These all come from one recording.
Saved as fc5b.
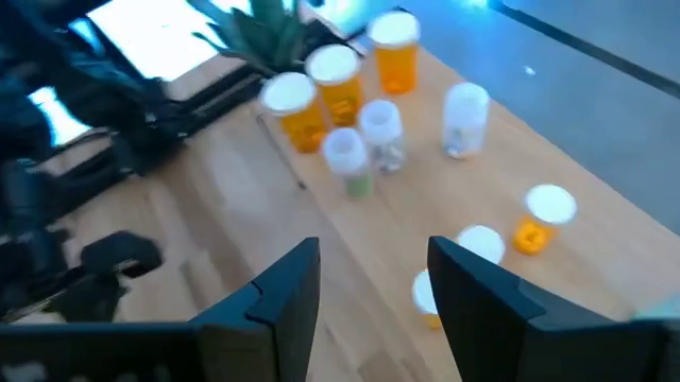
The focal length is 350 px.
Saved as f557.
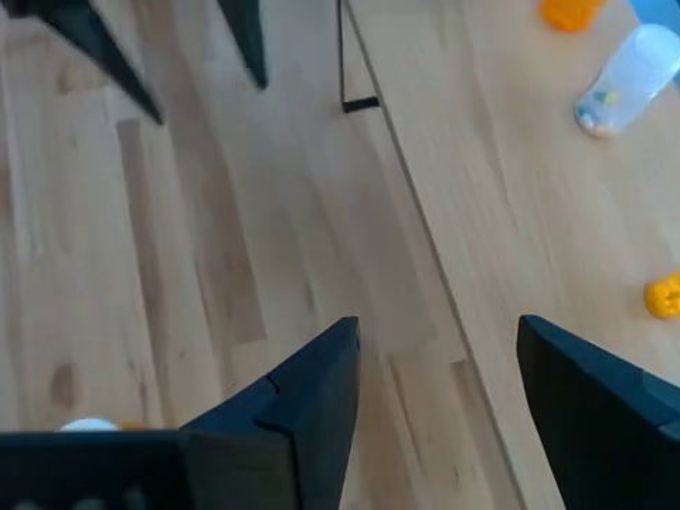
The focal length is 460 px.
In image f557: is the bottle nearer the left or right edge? right
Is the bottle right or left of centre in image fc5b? right
